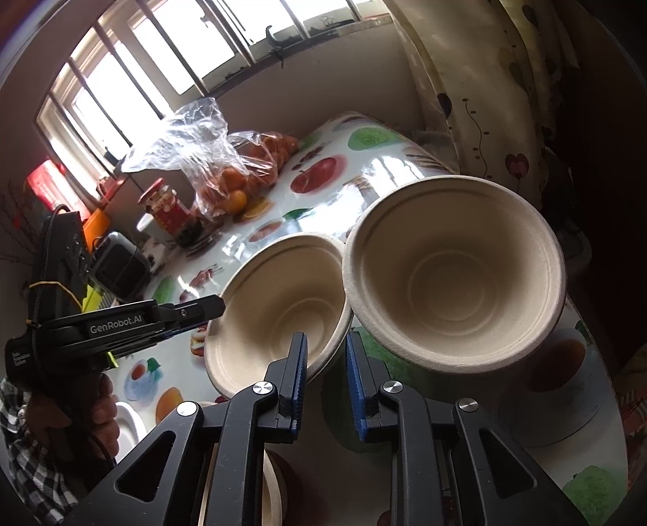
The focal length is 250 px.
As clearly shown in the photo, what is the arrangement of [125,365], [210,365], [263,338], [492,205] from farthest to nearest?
[125,365]
[263,338]
[210,365]
[492,205]

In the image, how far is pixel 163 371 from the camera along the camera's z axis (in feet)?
0.824

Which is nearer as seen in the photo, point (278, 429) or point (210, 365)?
point (278, 429)

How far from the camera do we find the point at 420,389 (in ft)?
0.437

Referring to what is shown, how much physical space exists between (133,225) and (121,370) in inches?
22.60

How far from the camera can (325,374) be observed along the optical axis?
6.74 inches

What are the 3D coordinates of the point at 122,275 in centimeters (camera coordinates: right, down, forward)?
(-41.9, 0.1, 39.6)

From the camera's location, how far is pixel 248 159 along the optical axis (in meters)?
0.382

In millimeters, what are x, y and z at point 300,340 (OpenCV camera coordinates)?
(-11, 30, 113)

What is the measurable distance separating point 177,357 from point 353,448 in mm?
232

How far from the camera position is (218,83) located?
1.466ft

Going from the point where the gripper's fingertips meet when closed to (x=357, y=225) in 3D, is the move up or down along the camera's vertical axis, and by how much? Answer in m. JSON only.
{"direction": "up", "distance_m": 0.068}

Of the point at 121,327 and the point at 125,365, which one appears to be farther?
the point at 125,365

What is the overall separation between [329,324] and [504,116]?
0.383 m

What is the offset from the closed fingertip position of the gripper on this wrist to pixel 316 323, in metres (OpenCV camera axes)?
(-0.006, 0.001, 0.061)

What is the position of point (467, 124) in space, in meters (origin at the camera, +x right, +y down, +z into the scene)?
(0.225, -0.235, 0.287)

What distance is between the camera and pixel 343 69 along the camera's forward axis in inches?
17.04

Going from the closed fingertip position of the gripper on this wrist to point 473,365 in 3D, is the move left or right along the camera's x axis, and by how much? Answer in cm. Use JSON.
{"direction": "right", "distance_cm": 6.0}

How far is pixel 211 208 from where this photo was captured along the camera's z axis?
395 mm

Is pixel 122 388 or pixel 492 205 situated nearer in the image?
pixel 492 205

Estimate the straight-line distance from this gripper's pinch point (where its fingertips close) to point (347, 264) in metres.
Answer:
0.045

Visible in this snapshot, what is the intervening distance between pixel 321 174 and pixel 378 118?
333mm

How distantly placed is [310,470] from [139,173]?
0.819 metres

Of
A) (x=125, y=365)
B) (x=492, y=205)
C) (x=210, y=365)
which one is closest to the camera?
(x=492, y=205)

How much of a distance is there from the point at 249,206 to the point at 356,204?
0.691 feet

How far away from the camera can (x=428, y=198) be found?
159 mm

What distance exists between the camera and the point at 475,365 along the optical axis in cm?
8.3
